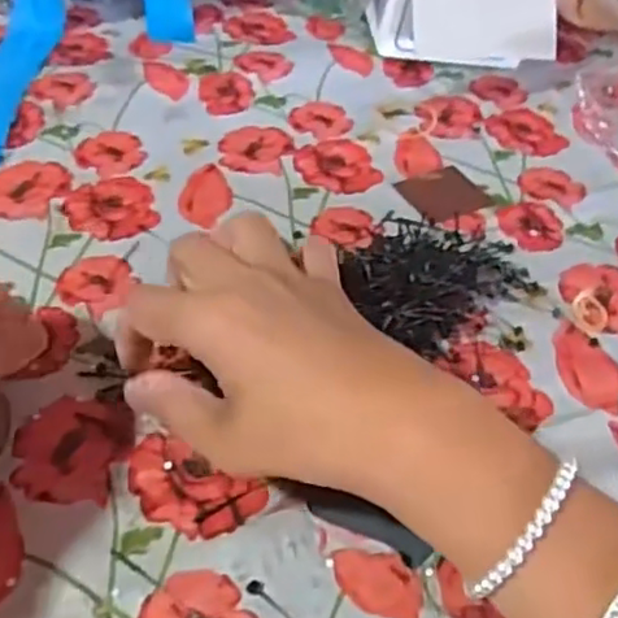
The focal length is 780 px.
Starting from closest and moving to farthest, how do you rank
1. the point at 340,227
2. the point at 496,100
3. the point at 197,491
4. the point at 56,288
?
the point at 197,491 < the point at 56,288 < the point at 340,227 < the point at 496,100

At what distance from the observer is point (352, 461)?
25.2cm

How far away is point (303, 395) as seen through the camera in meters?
0.256

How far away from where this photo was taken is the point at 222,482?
30.9 cm

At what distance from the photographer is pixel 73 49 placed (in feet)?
1.753

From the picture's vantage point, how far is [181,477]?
0.311m

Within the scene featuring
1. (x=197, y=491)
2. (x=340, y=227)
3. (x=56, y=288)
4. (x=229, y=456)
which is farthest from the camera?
(x=340, y=227)

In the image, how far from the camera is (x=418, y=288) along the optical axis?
0.363 metres

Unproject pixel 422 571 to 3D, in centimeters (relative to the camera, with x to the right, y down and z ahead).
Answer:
(4.1, 9.5, 28.8)

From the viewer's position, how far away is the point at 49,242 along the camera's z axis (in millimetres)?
400

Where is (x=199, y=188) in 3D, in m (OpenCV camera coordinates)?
(-0.062, -0.068, 0.438)

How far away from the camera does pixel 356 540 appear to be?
29.2 cm

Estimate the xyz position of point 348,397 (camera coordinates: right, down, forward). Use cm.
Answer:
(1.3, 2.8, 25.3)

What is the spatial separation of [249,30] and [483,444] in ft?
1.375

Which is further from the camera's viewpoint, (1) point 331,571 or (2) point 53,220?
(2) point 53,220

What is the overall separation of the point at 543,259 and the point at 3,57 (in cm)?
37.5

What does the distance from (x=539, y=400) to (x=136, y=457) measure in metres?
0.174

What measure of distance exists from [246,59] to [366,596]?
0.372 meters

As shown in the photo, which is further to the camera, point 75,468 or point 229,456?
point 75,468

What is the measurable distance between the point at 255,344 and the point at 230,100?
28.1cm

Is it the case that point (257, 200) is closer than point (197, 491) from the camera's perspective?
No

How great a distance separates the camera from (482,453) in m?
0.244

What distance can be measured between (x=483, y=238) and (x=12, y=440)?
25.0 cm
